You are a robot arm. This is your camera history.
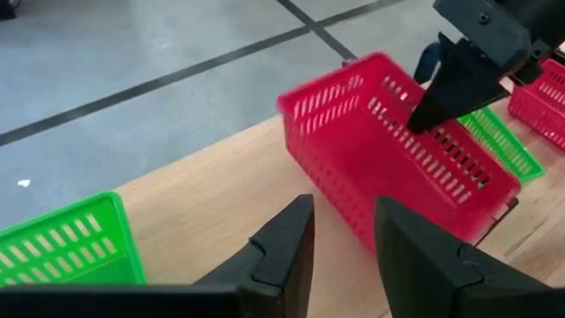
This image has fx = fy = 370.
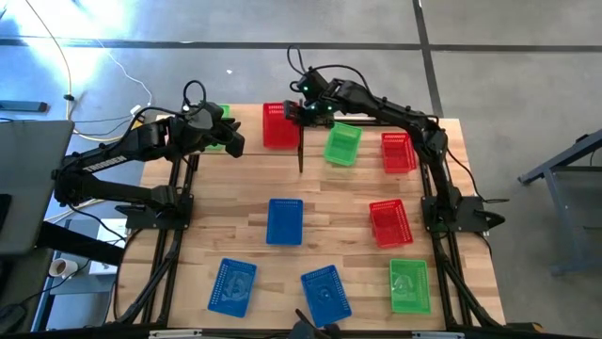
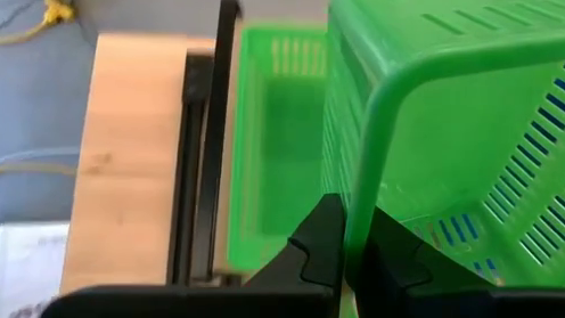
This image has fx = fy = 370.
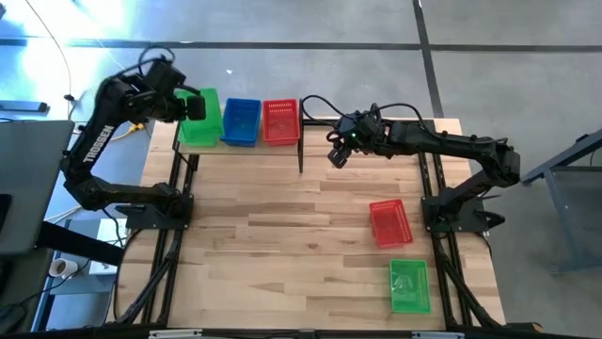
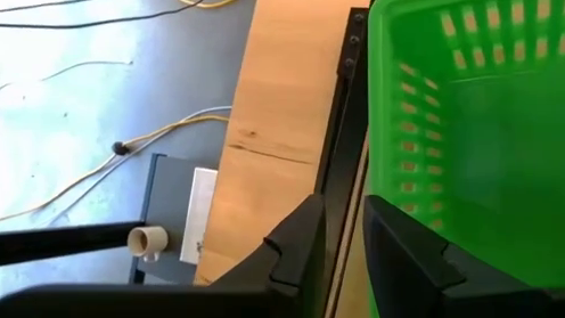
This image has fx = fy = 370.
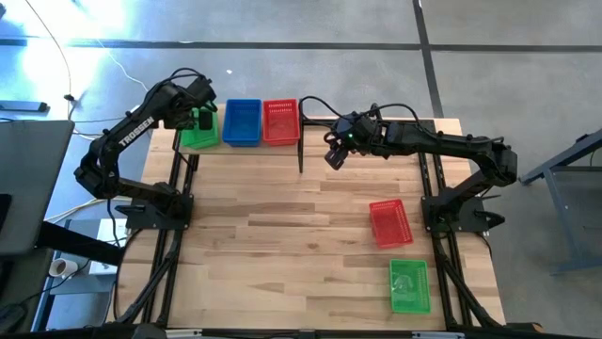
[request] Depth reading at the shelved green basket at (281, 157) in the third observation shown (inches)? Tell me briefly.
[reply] About 11.0 in.
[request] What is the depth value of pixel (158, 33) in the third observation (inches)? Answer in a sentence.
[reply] Pixel (158, 33) in the third observation sits about 52.1 in away.
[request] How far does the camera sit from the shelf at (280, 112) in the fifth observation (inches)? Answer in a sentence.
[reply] I'd estimate 14.4 in.
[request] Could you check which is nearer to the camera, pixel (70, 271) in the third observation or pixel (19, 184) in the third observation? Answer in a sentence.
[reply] That would be pixel (70, 271) in the third observation.
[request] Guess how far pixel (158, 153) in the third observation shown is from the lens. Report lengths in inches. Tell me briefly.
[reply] Roughly 17.3 in from the viewpoint.
